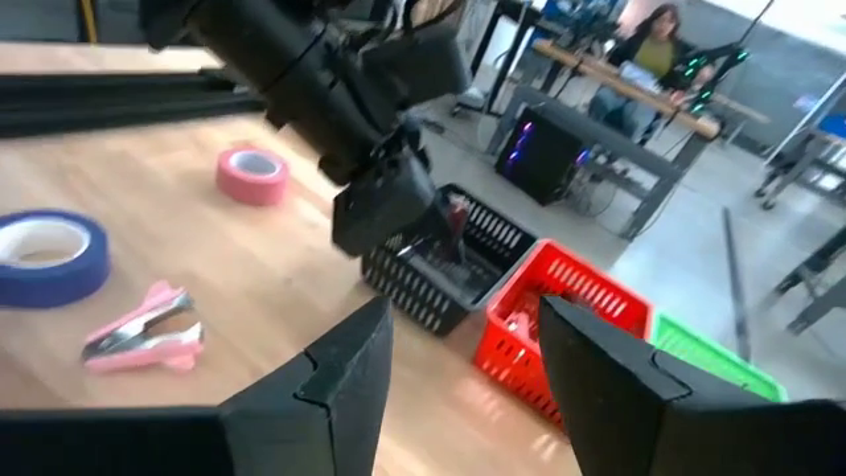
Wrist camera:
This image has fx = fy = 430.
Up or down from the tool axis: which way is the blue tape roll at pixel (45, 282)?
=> For pointing at the blue tape roll at pixel (45, 282), the required vertical shift in the gripper frame is down.
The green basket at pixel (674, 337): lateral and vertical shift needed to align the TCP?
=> In the plane perpendicular to the gripper's axis, the tool must move to align with the green basket at pixel (674, 337) by 20.4 centimeters right and 15.9 centimeters down.
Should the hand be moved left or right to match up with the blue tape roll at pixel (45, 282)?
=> Aligning the TCP with the blue tape roll at pixel (45, 282) requires a shift to the left.
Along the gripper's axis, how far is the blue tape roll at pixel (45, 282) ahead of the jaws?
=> Counting only the direction the gripper points, the blue tape roll at pixel (45, 282) is ahead of the jaw tips by 11.6 centimeters.
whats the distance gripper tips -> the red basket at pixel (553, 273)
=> The distance from the fingertips to the red basket at pixel (553, 273) is 31.8 centimeters.
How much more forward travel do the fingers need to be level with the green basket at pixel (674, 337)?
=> The along-axis distance from the fingertips to the green basket at pixel (674, 337) works out to 22.6 centimeters.
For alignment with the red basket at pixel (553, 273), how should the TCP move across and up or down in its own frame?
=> In the tool frame, pointing the fingers straight at the red basket at pixel (553, 273) calls for a shift of 10.5 centimeters right and 11.9 centimeters down.
